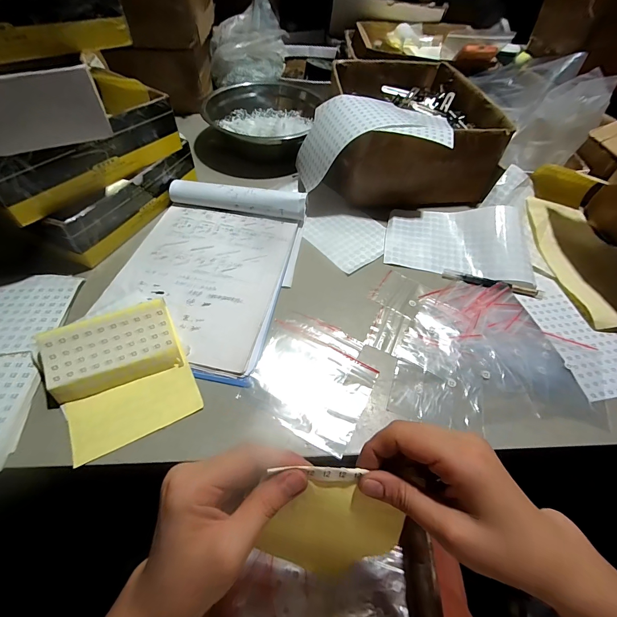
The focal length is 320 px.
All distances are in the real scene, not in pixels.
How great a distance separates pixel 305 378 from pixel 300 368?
0.043ft

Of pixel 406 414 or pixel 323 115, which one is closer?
pixel 406 414

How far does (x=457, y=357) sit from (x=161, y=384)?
0.342 meters

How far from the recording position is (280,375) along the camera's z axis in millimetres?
356

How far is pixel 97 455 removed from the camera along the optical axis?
30.1 cm

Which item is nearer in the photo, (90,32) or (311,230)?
(90,32)

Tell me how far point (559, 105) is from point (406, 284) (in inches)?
14.03

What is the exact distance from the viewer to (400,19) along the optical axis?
774 mm

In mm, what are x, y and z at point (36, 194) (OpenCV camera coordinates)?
(-309, -129, 360)

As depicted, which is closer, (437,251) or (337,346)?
(337,346)

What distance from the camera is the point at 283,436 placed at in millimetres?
321

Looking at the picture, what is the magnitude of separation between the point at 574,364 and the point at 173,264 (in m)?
0.529

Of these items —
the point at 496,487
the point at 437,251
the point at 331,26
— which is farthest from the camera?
the point at 331,26

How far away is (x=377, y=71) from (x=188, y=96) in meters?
0.399

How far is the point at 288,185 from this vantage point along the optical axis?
1.867ft

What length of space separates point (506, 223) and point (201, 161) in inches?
21.71

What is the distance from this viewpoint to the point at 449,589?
1.269 ft

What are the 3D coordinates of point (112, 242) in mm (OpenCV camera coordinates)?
(-279, -94, 451)

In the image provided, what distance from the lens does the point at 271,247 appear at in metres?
0.470

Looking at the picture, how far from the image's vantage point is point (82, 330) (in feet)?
1.089

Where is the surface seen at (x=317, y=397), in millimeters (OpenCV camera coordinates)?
(10, 98, 347)

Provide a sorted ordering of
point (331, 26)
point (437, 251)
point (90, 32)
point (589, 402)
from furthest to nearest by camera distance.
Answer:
1. point (331, 26)
2. point (437, 251)
3. point (589, 402)
4. point (90, 32)

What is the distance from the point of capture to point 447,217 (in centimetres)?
51.2
